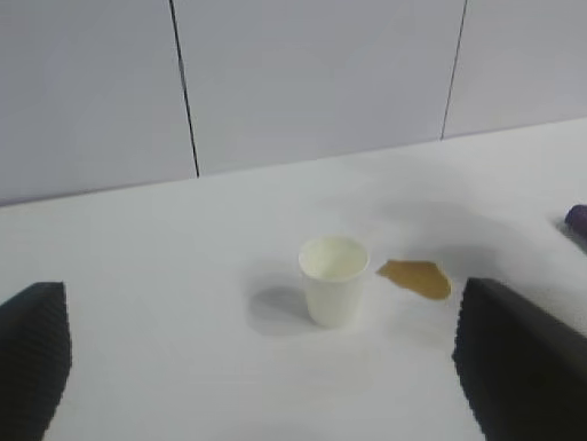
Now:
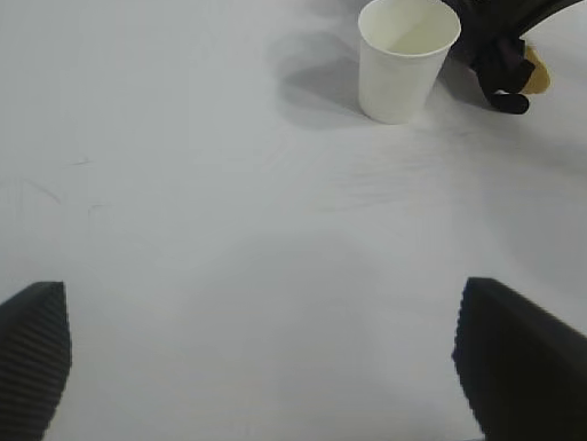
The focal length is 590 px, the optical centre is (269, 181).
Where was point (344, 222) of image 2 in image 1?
[299, 412]
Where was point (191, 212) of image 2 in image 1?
[179, 411]
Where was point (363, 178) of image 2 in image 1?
[312, 374]
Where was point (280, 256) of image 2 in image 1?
out of view
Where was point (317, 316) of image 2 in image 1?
out of view
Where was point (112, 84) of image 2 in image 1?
[119, 310]
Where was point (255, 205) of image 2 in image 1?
[229, 402]
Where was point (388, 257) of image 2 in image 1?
[333, 438]
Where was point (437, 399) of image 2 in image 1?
out of view
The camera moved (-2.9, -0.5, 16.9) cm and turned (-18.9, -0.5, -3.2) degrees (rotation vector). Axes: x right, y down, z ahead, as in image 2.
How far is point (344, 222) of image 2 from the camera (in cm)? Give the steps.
In image 1: (299, 412)
Lens distortion: small
With the camera's turn undone = (299, 412) rotated by (18.9, 0.5, 3.2) degrees = (295, 208)
Parallax in x = 295 − 344 = -49 px
Pixels from centre = 295 − 269 = 26 px
Depth = (focal length × move right − pixels from centre × move ahead) / parallax = (590 × (-2.9) − 26 × 16.9) / (-49) = (-1711 − 439.4) / (-49) = -2150.4 / (-49) = 43.9 cm
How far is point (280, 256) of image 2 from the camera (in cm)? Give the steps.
In image 1: out of view, so can't triangulate
Estimated depth ≈ 42.6 cm
